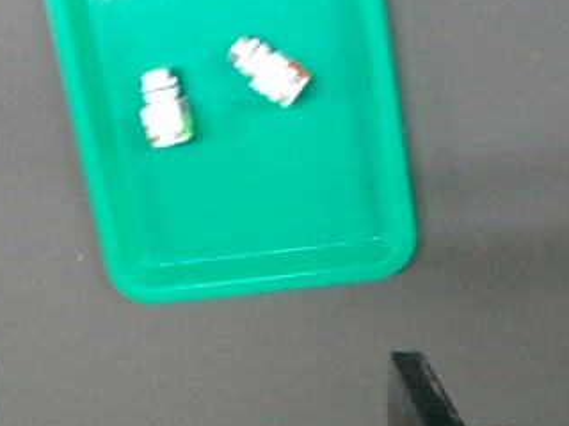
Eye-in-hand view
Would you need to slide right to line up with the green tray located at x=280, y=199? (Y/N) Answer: Y
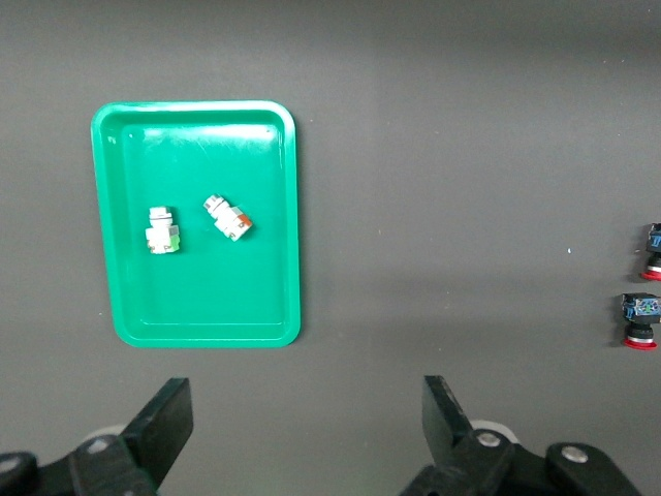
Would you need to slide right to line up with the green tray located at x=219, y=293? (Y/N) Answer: N
